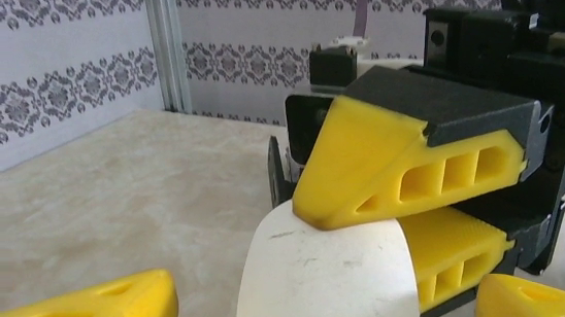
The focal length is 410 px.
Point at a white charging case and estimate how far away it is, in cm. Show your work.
Position in the image: (330, 307)
Edges: (239, 294), (417, 294)
Size in pixels = 417 - 239 = 178 px
Real size ≈ 3.9 cm
Distance from the camera = focal length · real size / size in pixels = 410 · 3.9 / 178 = 9.0 cm
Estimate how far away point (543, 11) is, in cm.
18.2
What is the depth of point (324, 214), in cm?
10.2
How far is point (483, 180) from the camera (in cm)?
11.5
